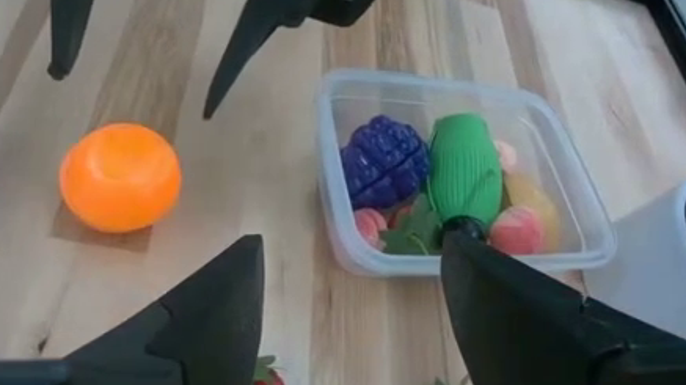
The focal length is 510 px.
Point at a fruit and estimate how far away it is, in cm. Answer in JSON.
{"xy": [120, 175], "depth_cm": 22.3}
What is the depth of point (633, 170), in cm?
42.1
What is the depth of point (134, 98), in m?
0.299
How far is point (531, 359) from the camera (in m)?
0.072
